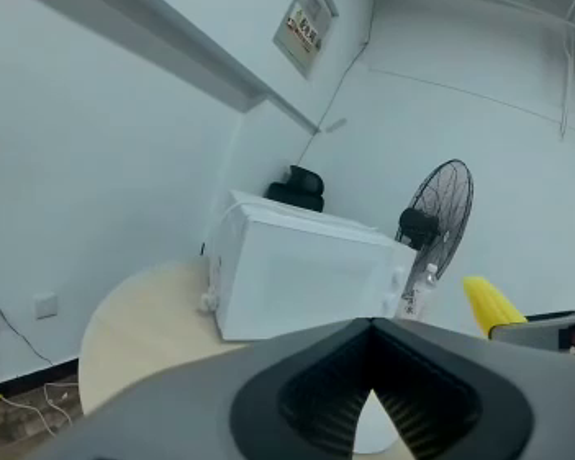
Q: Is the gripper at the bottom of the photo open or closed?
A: The gripper's fingers look closed, with their tips together.
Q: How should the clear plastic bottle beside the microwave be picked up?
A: Grip it gently, keeping it upright.
Q: How much distance separates the camera from point (541, 59)? Reply in plain English.
A: Close to 3.2 ft.
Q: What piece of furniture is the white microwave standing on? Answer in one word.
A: Table
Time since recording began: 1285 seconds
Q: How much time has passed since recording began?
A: 1285 seconds
Q: For the spot near (493, 306) and point (312, 118), which is farther from the camera? Reply in plain English.
A: Point (312, 118), it's more distant.
